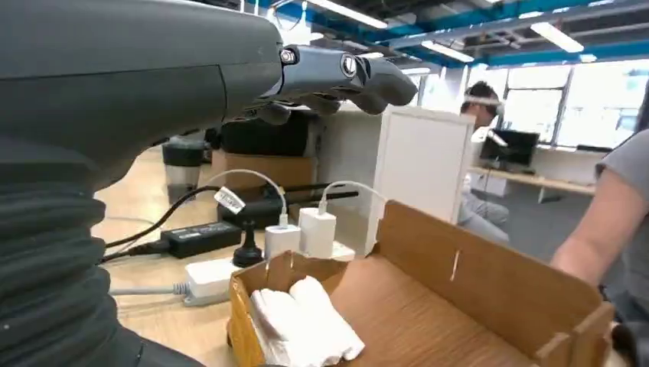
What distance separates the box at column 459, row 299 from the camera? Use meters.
0.248 m
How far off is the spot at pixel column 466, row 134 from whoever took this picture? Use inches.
21.3 in
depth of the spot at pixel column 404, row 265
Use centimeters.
30.3 cm
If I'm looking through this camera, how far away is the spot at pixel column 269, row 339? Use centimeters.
24.5 cm
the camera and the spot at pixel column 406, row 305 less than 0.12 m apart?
No
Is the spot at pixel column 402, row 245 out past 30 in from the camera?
No
